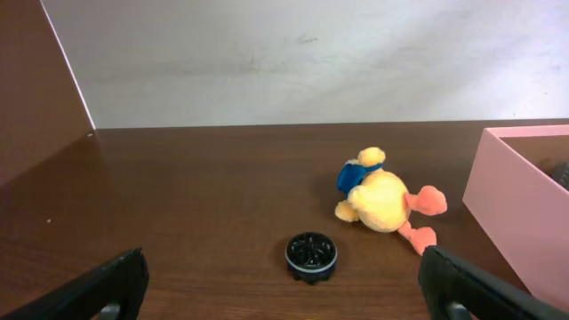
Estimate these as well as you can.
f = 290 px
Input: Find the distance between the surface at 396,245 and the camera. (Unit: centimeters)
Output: The depth is 31.7 centimeters.
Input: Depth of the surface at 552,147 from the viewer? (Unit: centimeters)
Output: The depth is 30.6 centimeters.
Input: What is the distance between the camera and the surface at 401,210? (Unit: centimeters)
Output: The surface at 401,210 sits about 30.9 centimeters away.
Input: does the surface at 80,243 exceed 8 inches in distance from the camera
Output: Yes
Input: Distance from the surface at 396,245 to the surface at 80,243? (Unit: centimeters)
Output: 37.9 centimeters
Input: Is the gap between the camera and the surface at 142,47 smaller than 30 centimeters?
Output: No
